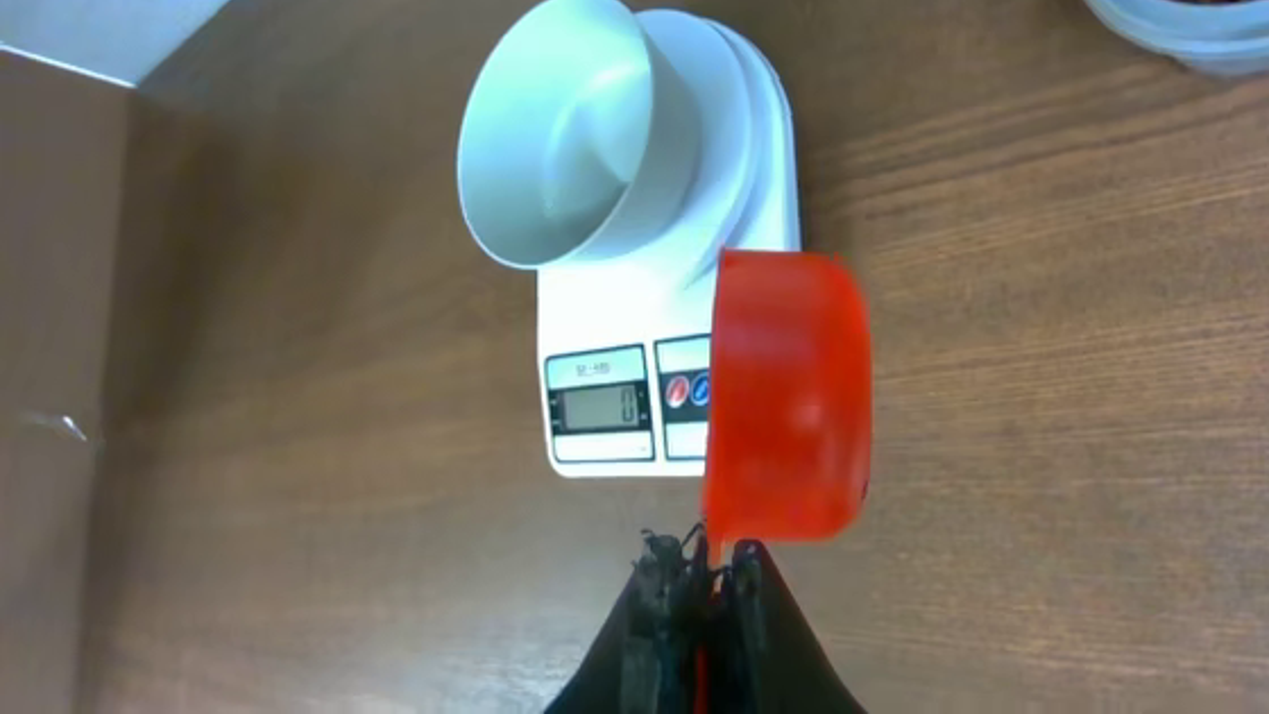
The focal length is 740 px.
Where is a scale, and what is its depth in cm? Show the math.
Position in the image: (626, 304)
Edges: (585, 476), (751, 44)
Size in the image = √((751 - 585)² + (476 - 44)²) = 463 px
True size ≈ 22.2 cm
Depth = focal length × true size / size in the image = 740 × 22.2 / 463 = 35.5 cm
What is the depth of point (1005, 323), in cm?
27.8
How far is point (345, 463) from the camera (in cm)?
52.2
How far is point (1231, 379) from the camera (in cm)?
23.5
